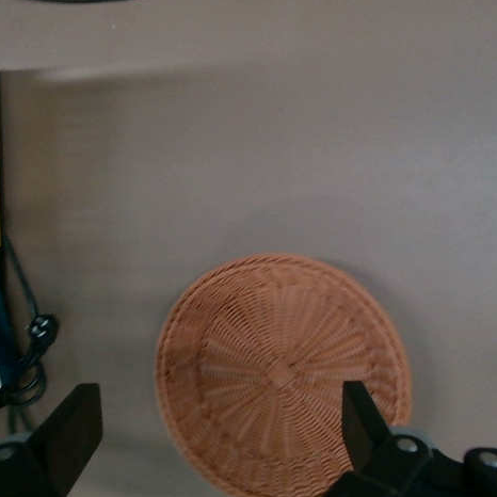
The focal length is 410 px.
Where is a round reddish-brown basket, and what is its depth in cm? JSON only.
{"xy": [263, 339], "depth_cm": 51.2}
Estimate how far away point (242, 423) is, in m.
0.517
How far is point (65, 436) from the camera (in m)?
0.120
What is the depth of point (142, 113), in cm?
54.5
